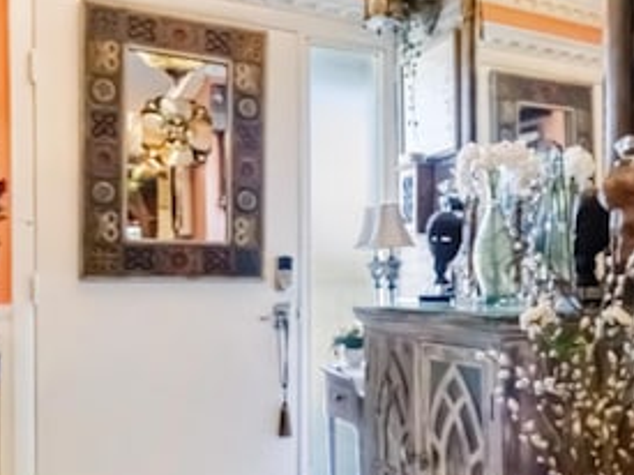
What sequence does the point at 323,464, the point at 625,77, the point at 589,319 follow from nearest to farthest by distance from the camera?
the point at 589,319 → the point at 625,77 → the point at 323,464

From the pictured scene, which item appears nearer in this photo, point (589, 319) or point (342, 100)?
point (589, 319)

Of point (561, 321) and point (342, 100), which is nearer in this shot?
point (561, 321)

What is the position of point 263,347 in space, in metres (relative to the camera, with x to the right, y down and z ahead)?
(-0.23, 0.50, 3.10)

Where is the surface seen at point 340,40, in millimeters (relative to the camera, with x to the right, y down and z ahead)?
(129, -912, 3290)

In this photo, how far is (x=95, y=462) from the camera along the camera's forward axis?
9.36 ft

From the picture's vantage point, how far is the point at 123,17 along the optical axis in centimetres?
300

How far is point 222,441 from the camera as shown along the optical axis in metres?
3.02

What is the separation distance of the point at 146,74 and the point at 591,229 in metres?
2.03

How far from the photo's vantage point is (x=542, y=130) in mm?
2266

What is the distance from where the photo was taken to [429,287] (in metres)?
2.81

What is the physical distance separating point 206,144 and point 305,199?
49 cm

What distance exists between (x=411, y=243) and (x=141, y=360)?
1.24 meters

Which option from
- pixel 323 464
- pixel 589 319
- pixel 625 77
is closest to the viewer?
pixel 589 319

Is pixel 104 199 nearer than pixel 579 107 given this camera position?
No

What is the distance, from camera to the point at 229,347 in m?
3.05

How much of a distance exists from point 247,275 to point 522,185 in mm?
1486

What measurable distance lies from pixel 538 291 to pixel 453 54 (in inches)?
55.1

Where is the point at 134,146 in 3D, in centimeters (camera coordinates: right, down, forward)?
(-74, -37, 301)

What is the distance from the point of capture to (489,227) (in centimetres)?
201

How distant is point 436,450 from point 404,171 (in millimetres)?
1443

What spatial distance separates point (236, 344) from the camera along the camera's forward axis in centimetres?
306

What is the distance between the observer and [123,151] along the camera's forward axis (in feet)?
9.73
